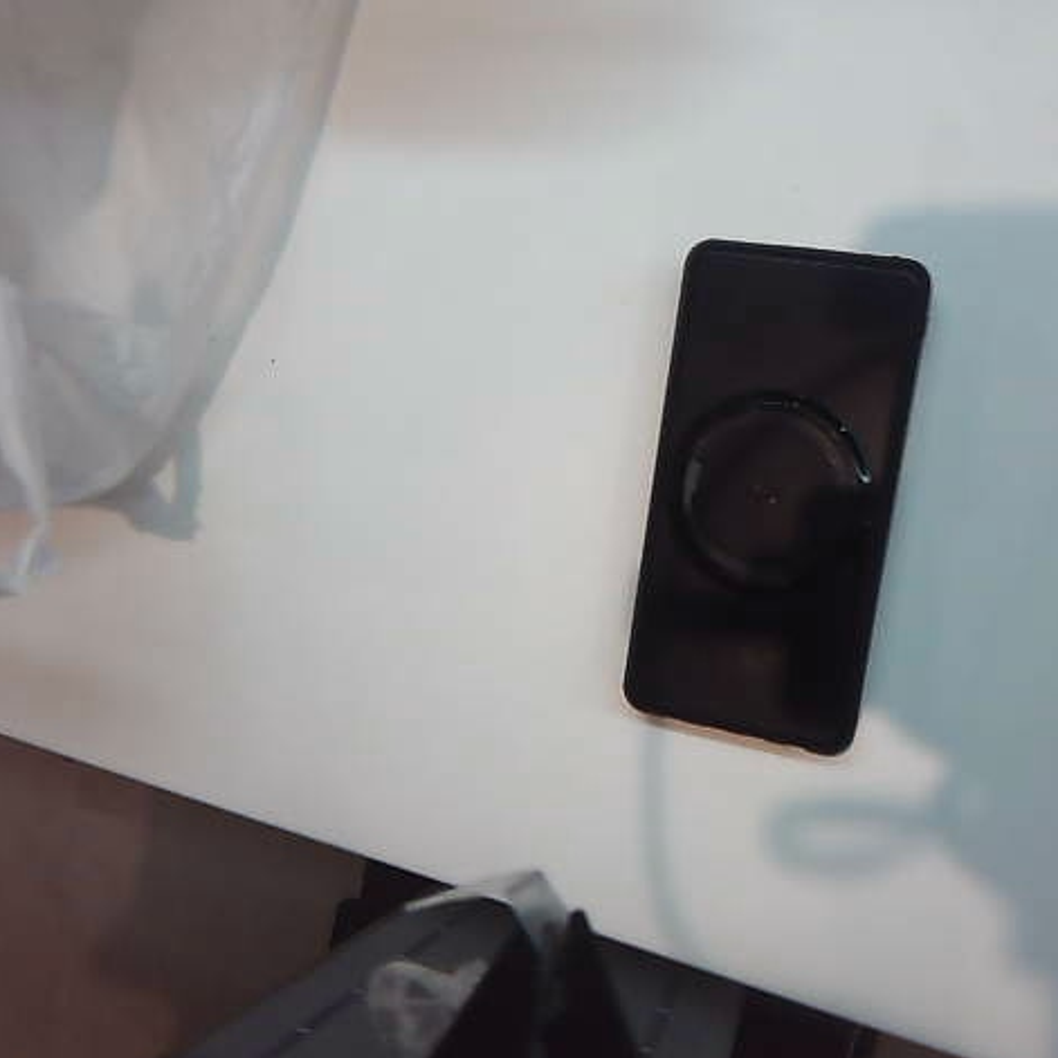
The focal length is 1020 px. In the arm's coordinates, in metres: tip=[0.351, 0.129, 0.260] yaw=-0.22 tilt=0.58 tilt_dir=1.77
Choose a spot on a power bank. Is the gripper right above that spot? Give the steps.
Power bank: pixel (778, 497)
Spot straight below the gripper: (812, 653)
Error right in the picture ~ -0.011 m
Error up in the picture ~ 0.045 m
Picture right, in the arm's axes = (cos(yaw), sin(yaw)) = (cos(-0.22), sin(-0.22)) = (0.976, -0.218)
Picture up, in the arm's axes = (-sin(yaw), cos(yaw)) = (0.218, 0.976)
Move = error right * picture right + error up * picture up = -0.011 * (0.976, -0.218) + 0.045 * (0.218, 0.976) = (-0.001, 0.046) m
New position = tip + move = (0.351, 0.129) + (-0.001, 0.046) = (0.350, 0.175) m
Length of the move = sqrt((-0.001)**2 + 0.046**2) = 0.046 m
Lined up (within 0.02 m)? 0.046 >= 0.02, so no
